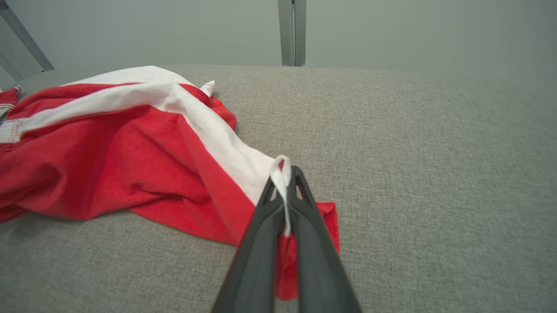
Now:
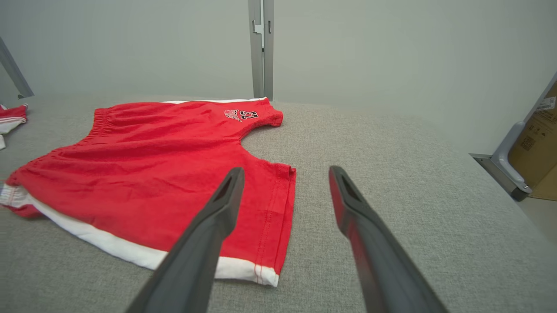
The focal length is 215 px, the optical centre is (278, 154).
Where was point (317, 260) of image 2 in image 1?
out of view
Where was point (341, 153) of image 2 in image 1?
[418, 156]
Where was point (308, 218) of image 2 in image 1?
[371, 297]
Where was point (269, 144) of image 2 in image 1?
[301, 140]
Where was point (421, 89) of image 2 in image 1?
[508, 43]
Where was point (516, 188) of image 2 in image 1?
out of view
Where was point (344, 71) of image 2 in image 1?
[403, 19]
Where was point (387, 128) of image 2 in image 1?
[485, 107]
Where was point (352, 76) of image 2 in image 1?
[413, 26]
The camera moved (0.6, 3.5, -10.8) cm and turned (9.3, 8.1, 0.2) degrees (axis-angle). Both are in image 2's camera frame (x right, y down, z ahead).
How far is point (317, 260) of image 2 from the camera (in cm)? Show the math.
Match in image 1: out of view, so can't triangulate
Depth ~ 19.1 cm
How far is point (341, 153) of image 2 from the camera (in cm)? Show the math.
Match in image 1: (418, 156)
Lens distortion: small
Corrected for the turn = (418, 156) rotated by (-9.3, -8.1, -0.2) degrees = (380, 189)
Shift in x = 380 - 341 = 39 px
Pixels from centre = 380 - 278 = 102 px
Depth = (focal length * move right - pixels from centre * move ahead) / shift = (215 * 0.6 - 102 * (-10.8)) / 39 = (129 - (-1101.6)) / 39 = 1230.6 / 39 = 31.6 cm
